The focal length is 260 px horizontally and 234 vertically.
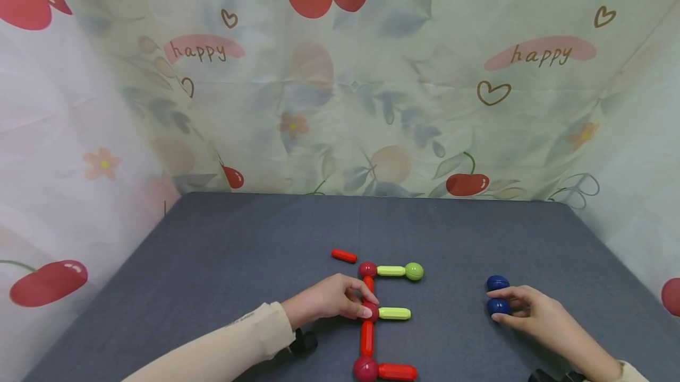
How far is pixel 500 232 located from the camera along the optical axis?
597 millimetres

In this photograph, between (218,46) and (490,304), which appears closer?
(490,304)

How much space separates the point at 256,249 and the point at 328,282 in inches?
8.93

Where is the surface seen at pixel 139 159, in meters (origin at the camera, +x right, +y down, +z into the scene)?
(-0.433, -0.076, 0.572)

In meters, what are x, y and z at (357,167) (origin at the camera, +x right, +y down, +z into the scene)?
(0.048, -0.068, 0.674)

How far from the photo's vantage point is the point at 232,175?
693 millimetres

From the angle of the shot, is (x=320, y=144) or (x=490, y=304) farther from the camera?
(x=320, y=144)

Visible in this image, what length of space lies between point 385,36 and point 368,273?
1.576ft

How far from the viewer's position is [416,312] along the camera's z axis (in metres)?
0.446

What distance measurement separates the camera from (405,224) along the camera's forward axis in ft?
2.015

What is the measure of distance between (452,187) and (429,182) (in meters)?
0.061

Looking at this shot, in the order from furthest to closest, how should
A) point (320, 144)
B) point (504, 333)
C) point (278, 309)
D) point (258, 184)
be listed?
1. point (258, 184)
2. point (320, 144)
3. point (504, 333)
4. point (278, 309)

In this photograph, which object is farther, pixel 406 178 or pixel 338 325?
pixel 406 178

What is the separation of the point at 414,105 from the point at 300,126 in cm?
25.5

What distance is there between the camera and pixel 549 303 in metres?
0.369

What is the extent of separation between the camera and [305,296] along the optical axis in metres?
0.366

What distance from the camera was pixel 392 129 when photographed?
0.598 metres

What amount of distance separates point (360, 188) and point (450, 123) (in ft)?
0.932

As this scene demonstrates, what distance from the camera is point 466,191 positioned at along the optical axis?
0.672 meters

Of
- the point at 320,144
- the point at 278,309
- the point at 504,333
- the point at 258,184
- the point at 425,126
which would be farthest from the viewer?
the point at 258,184

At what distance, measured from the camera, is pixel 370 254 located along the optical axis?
547mm

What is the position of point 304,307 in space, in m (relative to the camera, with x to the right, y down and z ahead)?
(-0.046, 0.171, 0.350)

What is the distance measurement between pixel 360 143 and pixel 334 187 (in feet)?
0.528
